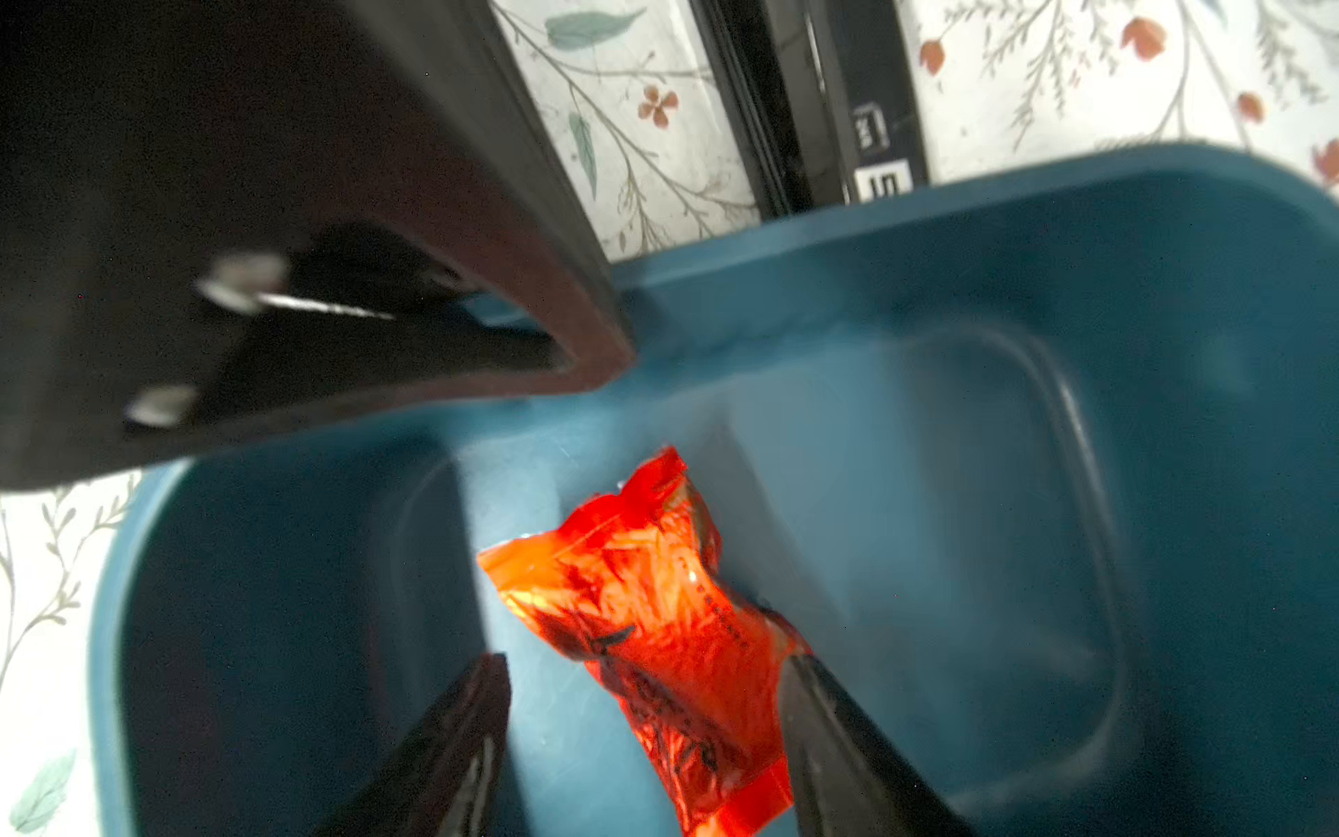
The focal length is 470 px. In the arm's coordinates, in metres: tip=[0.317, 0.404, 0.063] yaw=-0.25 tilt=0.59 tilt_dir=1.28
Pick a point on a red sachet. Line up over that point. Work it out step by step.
Red sachet: pixel (611, 585)
Spot straight below the gripper: (652, 663)
Error right in the picture ≈ -0.009 m
Error up in the picture ≈ 0.015 m
Picture right, in the arm's axes = (cos(yaw), sin(yaw)) = (cos(-0.25), sin(-0.25)) = (0.969, -0.247)
Picture up, in the arm's axes = (-sin(yaw), cos(yaw)) = (0.247, 0.969)
Move = error right × picture right + error up × picture up = -0.009 × (0.969, -0.247) + 0.015 × (0.247, 0.969) = (-0.005, 0.017) m
New position = tip + move = (0.317, 0.404) + (-0.005, 0.017) = (0.312, 0.421) m
Distance to move = √((-0.005)² + 0.017²) = 0.018 m
Lined up already (within 0.02 m)? 0.018 < 0.02, so yes
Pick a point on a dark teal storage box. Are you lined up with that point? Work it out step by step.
Dark teal storage box: pixel (992, 396)
Spot straight below the gripper: (652, 663)
Error right in the picture ≈ 0.107 m
Error up in the picture ≈ 0.062 m
Picture right, in the arm's axes = (cos(yaw), sin(yaw)) = (cos(-0.25), sin(-0.25)) = (0.969, -0.247)
Picture up, in the arm's axes = (-sin(yaw), cos(yaw)) = (0.247, 0.969)
Move = error right × picture right + error up × picture up = 0.107 × (0.969, -0.247) + 0.062 × (0.247, 0.969) = (0.119, 0.034) m
New position = tip + move = (0.317, 0.404) + (0.119, 0.034) = (0.436, 0.438) m
Distance to move = √(0.119² + 0.034²) = 0.124 m
Lined up (within 0.02 m)? 0.124 ≥ 0.02, so no
